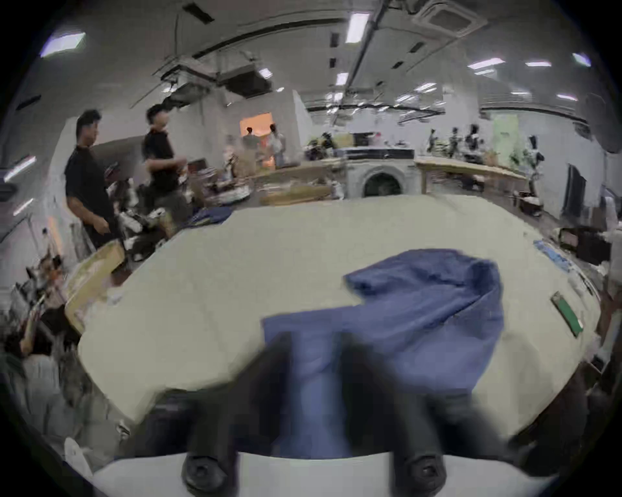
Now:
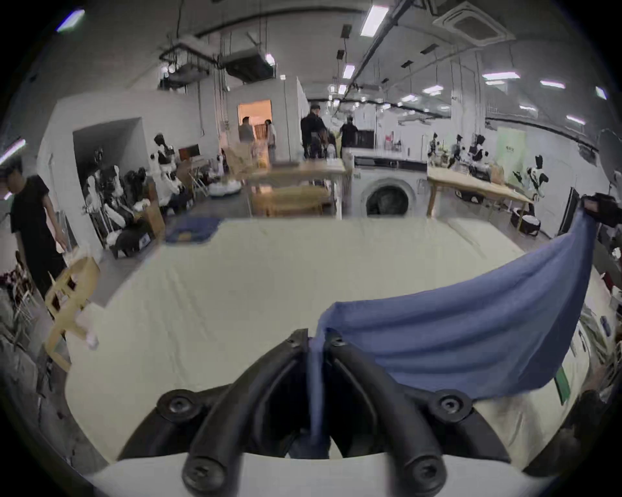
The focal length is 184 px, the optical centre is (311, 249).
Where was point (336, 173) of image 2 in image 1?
[332, 168]
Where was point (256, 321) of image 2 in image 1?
[262, 263]
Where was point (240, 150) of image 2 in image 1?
[246, 154]
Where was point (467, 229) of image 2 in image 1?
[454, 200]
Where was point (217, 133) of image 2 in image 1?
[222, 147]
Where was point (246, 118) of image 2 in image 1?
[249, 129]
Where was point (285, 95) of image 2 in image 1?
[285, 106]
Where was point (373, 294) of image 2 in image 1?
[358, 241]
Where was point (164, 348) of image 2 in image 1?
[182, 291]
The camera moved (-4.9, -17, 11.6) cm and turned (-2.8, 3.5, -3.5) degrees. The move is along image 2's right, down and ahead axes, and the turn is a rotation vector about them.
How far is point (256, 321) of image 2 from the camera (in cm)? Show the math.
Same point in image 1: (262, 263)
Lens distortion: too large to triangulate
Estimated depth: about 41.4 cm
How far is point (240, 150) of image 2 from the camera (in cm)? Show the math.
Same point in image 1: (246, 154)
Lens distortion: too large to triangulate
Estimated depth: about 117.9 cm
